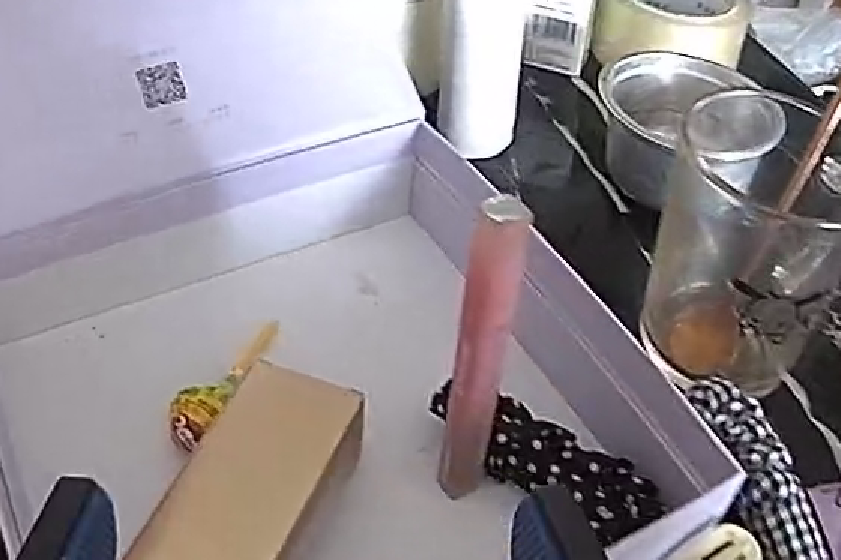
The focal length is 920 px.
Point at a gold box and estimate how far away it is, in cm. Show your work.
Position in the image: (242, 538)
Edges: (180, 472), (295, 534)
Size in the image = sqrt((295 - 180)**2 + (534 - 472)**2) = 131 px
True size ~ 4.3 cm
Depth = focal length * true size / size in the image = 920 * 4.3 / 131 = 30.2 cm
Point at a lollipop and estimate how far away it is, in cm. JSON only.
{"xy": [197, 425], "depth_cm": 33.2}
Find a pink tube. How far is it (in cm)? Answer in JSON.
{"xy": [482, 343], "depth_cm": 27.5}
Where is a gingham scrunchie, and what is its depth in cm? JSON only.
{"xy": [775, 478], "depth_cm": 29.8}
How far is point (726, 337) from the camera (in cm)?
32.9
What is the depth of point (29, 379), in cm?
37.7
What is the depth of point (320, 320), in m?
0.40
